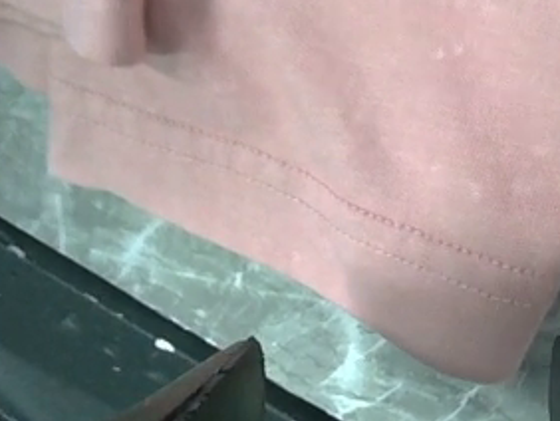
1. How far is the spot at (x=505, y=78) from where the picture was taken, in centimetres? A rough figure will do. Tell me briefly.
The range from the camera to the spot at (x=505, y=78) is 14cm.
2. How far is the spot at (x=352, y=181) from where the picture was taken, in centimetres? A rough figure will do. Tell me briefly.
The range from the camera to the spot at (x=352, y=181) is 16cm.
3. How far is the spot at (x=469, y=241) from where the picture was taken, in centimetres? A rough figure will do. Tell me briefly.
The range from the camera to the spot at (x=469, y=241) is 15cm.
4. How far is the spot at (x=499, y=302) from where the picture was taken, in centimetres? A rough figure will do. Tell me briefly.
The range from the camera to the spot at (x=499, y=302) is 15cm.
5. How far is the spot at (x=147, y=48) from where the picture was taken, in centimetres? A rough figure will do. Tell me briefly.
The range from the camera to the spot at (x=147, y=48) is 18cm.
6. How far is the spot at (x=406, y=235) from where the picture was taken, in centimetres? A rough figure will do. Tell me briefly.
The range from the camera to the spot at (x=406, y=235) is 15cm.
